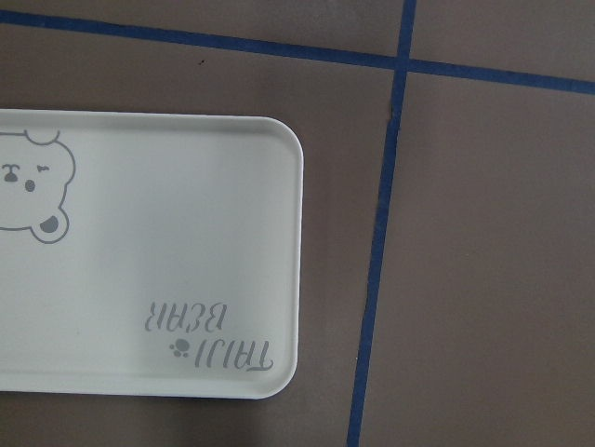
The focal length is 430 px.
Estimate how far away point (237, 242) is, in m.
0.35
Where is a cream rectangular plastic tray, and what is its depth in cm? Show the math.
Location: (150, 227)
Endpoints: (143, 394), (152, 114)
Size in the image = √((152 - 143)² + (394 - 114)²) = 280 px
True size ≈ 22.6 cm
Depth = focal length · true size / size in the image = 430 · 22.6 / 280 = 34.7 cm
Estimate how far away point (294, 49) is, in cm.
34.5
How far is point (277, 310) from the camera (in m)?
0.35
